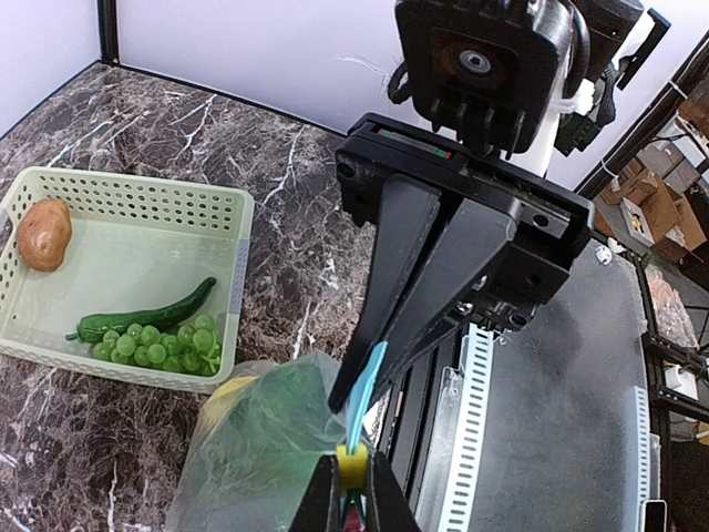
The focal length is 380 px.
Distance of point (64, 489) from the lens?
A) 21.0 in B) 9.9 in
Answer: B
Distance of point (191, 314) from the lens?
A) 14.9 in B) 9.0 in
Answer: A
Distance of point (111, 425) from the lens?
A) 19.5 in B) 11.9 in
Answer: B
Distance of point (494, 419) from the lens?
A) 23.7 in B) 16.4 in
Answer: B
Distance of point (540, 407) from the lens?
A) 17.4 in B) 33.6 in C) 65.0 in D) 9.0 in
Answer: A
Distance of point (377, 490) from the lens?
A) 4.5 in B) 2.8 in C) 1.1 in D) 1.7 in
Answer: B
